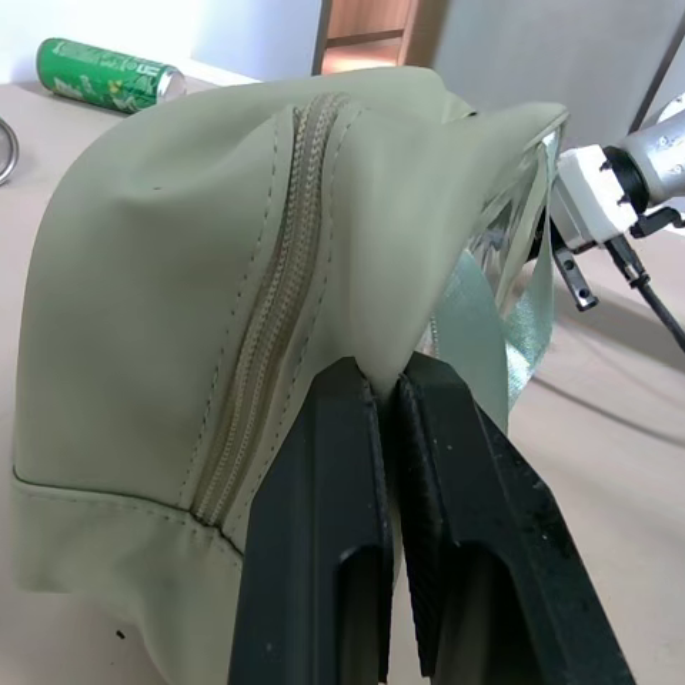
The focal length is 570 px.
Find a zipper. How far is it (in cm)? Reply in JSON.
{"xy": [280, 296], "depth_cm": 10.3}
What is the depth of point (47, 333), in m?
0.121
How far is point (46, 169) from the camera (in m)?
0.445
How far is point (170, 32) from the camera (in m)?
0.805
